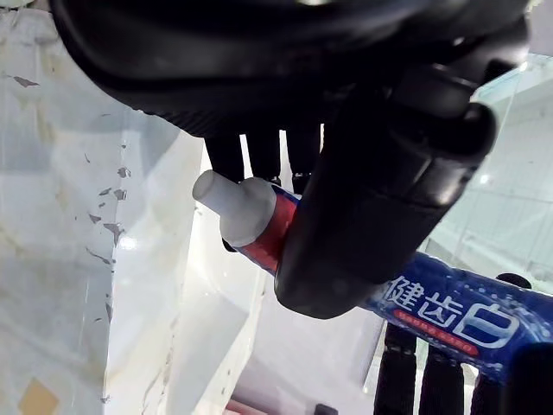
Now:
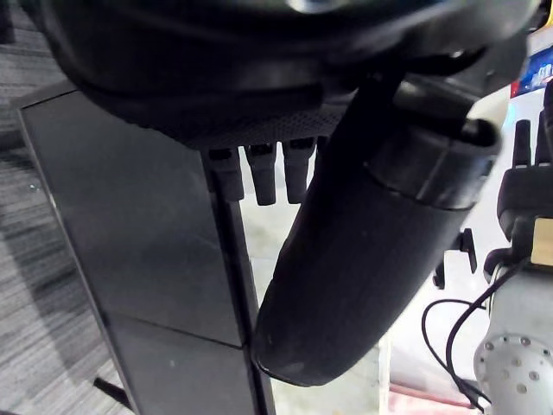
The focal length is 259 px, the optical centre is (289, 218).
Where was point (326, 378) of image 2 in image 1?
on the gripper
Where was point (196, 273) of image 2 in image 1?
out of view
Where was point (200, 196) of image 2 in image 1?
out of view
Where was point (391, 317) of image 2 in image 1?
on the gripper
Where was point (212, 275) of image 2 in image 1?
out of view
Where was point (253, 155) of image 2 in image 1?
moved
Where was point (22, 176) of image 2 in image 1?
out of view
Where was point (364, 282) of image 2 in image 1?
on the gripper
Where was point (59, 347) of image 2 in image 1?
out of view
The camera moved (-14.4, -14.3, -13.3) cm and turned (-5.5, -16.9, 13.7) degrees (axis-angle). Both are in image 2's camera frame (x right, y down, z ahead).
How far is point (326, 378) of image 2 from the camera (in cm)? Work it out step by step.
Same point in image 1: it moves with the camera, so can't triangulate
Estimated depth ≈ 7.2 cm
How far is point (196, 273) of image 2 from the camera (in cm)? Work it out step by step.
Same point in image 1: out of view, so can't triangulate
Estimated depth ≈ 38.3 cm
